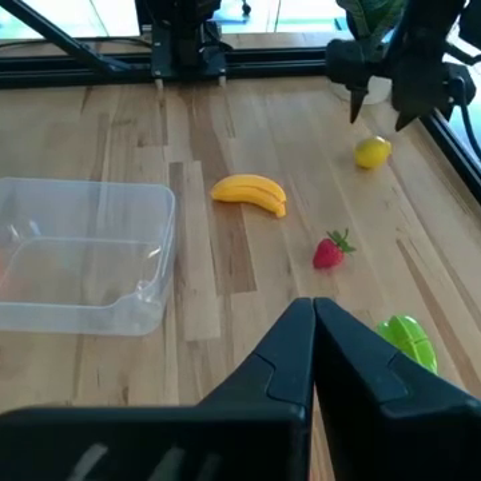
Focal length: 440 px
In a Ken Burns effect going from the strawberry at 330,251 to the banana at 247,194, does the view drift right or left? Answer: left
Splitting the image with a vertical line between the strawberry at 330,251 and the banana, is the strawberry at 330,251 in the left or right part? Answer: right
